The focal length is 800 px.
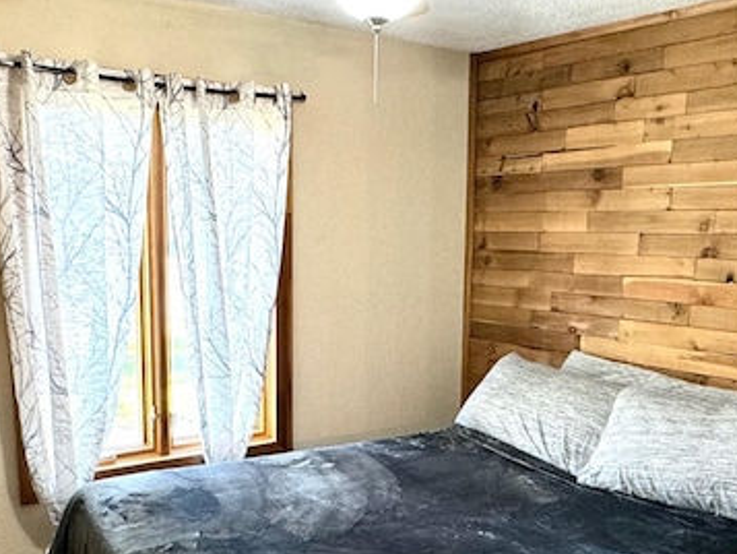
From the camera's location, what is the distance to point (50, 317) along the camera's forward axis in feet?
8.61

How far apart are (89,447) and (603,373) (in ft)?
6.20

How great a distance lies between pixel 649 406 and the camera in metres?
2.53

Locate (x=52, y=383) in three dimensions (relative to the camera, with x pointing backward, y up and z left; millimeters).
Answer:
(-2634, -353, 1035)

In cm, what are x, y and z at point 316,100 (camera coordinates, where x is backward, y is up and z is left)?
(-326, 69, 20)

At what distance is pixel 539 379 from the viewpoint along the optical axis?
298 centimetres

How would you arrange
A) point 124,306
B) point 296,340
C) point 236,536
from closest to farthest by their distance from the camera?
1. point 236,536
2. point 124,306
3. point 296,340

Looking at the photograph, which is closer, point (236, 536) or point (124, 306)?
point (236, 536)

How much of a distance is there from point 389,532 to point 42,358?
1.29 m

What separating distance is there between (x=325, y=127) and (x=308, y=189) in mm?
258

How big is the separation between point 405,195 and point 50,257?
1.53 metres

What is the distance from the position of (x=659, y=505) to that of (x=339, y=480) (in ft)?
3.21

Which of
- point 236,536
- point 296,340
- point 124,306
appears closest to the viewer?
point 236,536

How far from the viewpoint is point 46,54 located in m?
2.69

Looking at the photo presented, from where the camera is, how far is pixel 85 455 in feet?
8.81

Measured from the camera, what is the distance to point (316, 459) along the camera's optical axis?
2697 mm

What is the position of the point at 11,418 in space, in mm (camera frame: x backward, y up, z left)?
(-2646, -471, 1181)

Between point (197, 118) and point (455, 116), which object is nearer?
point (197, 118)

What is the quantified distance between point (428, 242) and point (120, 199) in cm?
141

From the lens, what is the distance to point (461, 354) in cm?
381

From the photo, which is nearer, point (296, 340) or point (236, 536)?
point (236, 536)

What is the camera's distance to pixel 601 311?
3.21 meters

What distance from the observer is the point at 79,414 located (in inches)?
105
